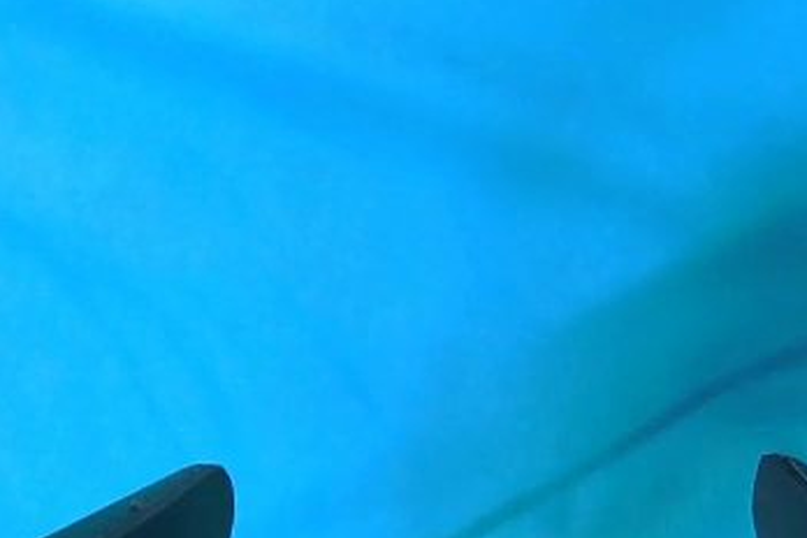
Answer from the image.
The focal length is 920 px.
Compared with the fingertips, the teal cloth seen at (474,172) sits off to the side by 0.2 inches left.
Projected onto the approach axis, the distance from the fingertips to the teal cloth seen at (474,172) comes to 3.2 inches.
